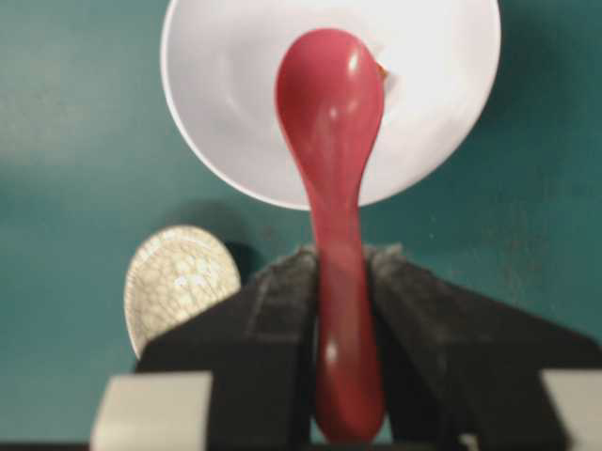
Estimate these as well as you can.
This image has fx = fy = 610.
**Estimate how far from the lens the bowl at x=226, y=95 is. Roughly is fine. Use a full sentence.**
Looking through the camera, the bowl at x=226, y=95 is about 317 millimetres away.

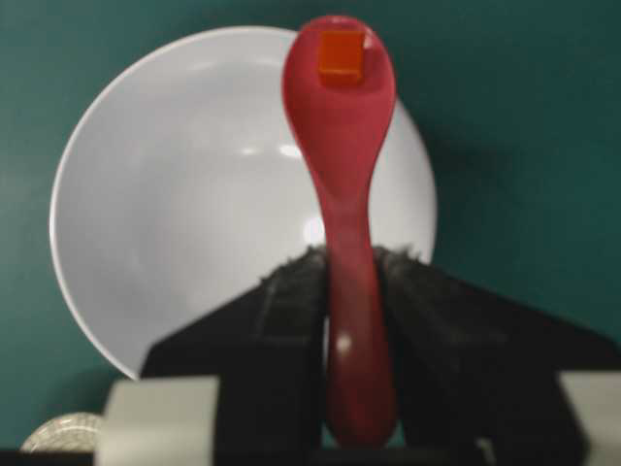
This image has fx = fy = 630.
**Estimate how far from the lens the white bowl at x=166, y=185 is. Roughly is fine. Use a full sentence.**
Looking through the camera, the white bowl at x=166, y=185 is about 301 millimetres away.

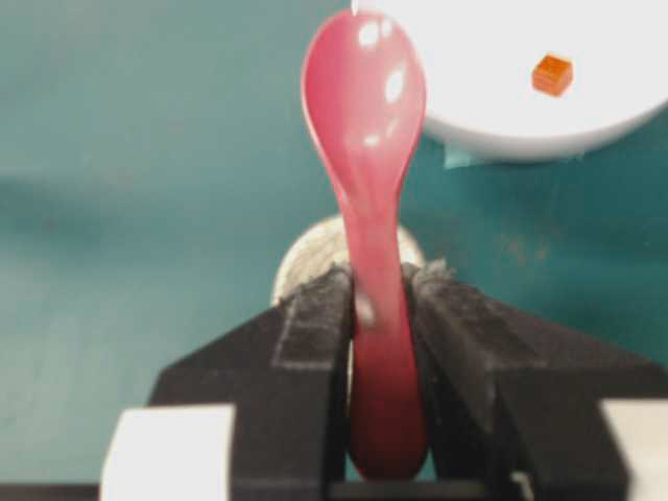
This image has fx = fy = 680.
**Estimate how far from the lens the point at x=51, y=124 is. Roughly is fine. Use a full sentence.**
Looking through the camera, the point at x=51, y=124 is about 393 millimetres away.

